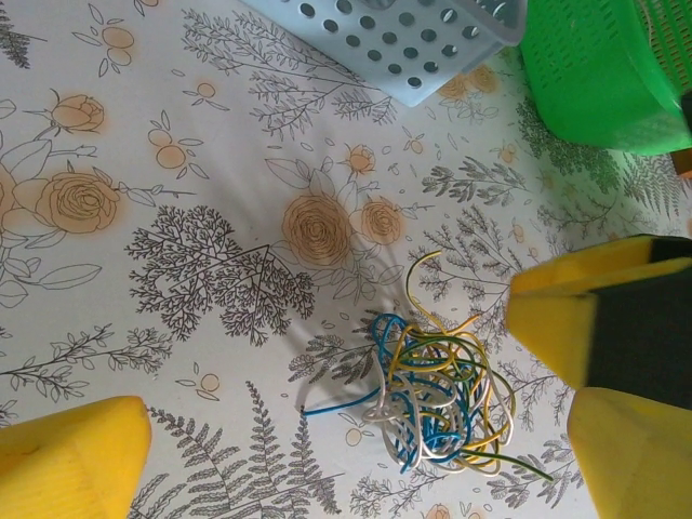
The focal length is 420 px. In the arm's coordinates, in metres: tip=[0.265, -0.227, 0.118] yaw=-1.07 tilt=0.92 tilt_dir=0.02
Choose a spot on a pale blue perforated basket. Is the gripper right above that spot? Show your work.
Pale blue perforated basket: pixel (407, 45)
Spot straight below the gripper: (231, 411)
Offset right in the picture ≈ 0.068 m
Offset up in the picture ≈ 0.189 m
Picture right, in the arm's axes = (cos(yaw), sin(yaw)) = (cos(-1.07), sin(-1.07)) = (0.480, -0.877)
Picture up, in the arm's axes = (-sin(yaw), cos(yaw)) = (0.877, 0.480)
Move = offset right · picture right + offset up · picture up = 0.068 · (0.480, -0.877) + 0.189 · (0.877, 0.480) = (0.198, 0.031) m
New position = tip + move = (0.265, -0.227) + (0.198, 0.031) = (0.463, -0.196) m
Length of the move = √(0.198² + 0.031²) = 0.200 m
Lined up (within 0.02 m)? 0.200 ≥ 0.02, so no
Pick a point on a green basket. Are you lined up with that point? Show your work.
Green basket: pixel (609, 62)
Spot straight below the gripper: (231, 411)
Offset right in the picture ≈ 0.213 m
Offset up in the picture ≈ 0.217 m
Picture right, in the arm's axes = (cos(yaw), sin(yaw)) = (cos(-1.07), sin(-1.07)) = (0.480, -0.877)
Picture up, in the arm's axes = (-sin(yaw), cos(yaw)) = (0.877, 0.480)
Move = offset right · picture right + offset up · picture up = 0.213 · (0.480, -0.877) + 0.217 · (0.877, 0.480) = (0.293, -0.083) m
New position = tip + move = (0.265, -0.227) + (0.293, -0.083) = (0.558, -0.310) m
Length of the move = √(0.293² + (-0.083)²) = 0.305 m
Lined up (within 0.02 m)? 0.305 ≥ 0.02, so no
